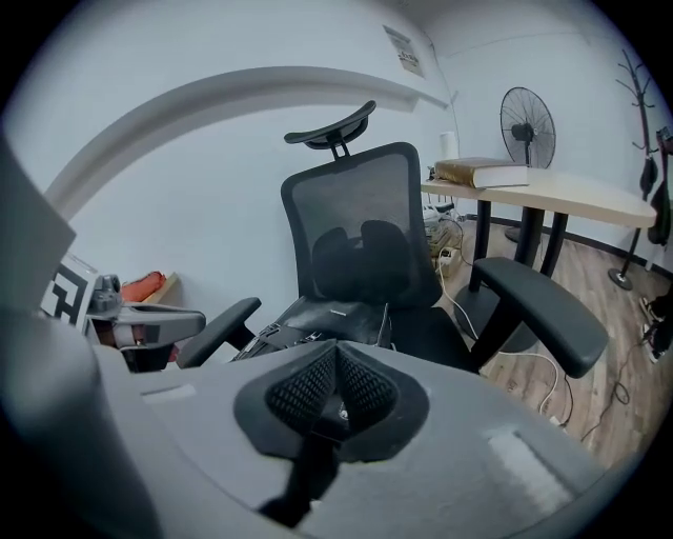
<question>Using depth, how far is the spot at pixel (201,270) from the bag at (317,319)? Roughly is fine.</question>
<answer>about 68 cm</answer>
<question>What's the z-distance of the bag at (317,319) from the camera? Roughly is fine.</question>
<answer>about 35 cm</answer>
<question>How far is the spot at pixel (201,270) from me, looking through this camera? Roughly is fine.</question>
<answer>about 63 cm</answer>
<question>From where this photo was taken, how far away is the spot at pixel (360,216)? Roughly is fine.</question>
<answer>about 49 cm</answer>
<question>Along the viewing direction, how far away is the spot at pixel (272,175)? Roughly is fine.</question>
<answer>about 69 cm</answer>
<question>I'd like the distance from the camera to the spot at pixel (222,235). Roughly is fine.</question>
<answer>about 65 cm</answer>
<question>Tell which is farther away: the spot at pixel (285,282) or the spot at pixel (324,186).</question>
<answer>the spot at pixel (285,282)</answer>
<question>How far is the spot at pixel (464,196) to the spot at pixel (272,175)? Roughly is fine.</question>
<answer>about 79 cm</answer>
